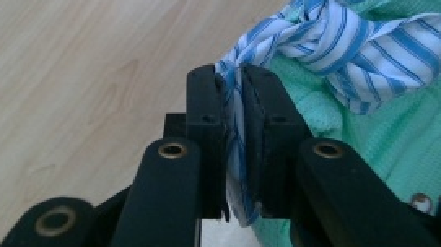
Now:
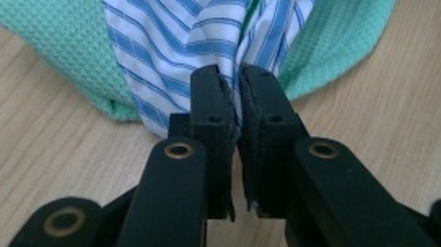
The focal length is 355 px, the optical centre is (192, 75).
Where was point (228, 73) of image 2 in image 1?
moved
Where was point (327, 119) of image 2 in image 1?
out of view
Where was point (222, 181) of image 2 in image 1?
on the gripper
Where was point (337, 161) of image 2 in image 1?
on the gripper
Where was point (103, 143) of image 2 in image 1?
out of view
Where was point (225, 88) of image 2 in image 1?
on the gripper
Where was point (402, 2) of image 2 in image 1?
out of view
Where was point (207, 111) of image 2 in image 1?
on the gripper
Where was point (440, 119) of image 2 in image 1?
out of view
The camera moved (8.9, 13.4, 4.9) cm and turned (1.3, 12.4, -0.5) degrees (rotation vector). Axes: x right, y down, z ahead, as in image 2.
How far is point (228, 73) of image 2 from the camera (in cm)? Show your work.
Same point in image 1: it moved, so can't triangulate
Estimated depth: about 9.8 cm
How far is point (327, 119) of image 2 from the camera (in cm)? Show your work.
Same point in image 1: out of view, so can't triangulate
Estimated depth: about 12.8 cm
